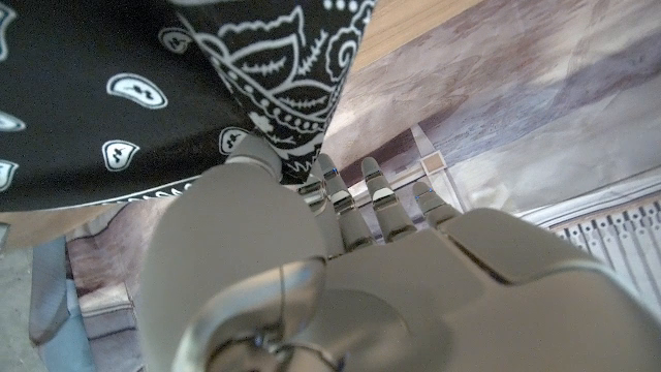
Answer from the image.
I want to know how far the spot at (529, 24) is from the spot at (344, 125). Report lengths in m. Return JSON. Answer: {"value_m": 0.275}
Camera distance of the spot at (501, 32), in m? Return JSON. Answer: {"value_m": 0.318}
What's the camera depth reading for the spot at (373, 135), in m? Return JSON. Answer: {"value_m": 0.367}
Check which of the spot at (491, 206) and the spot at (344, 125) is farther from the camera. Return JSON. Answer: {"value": "spot at (344, 125)"}
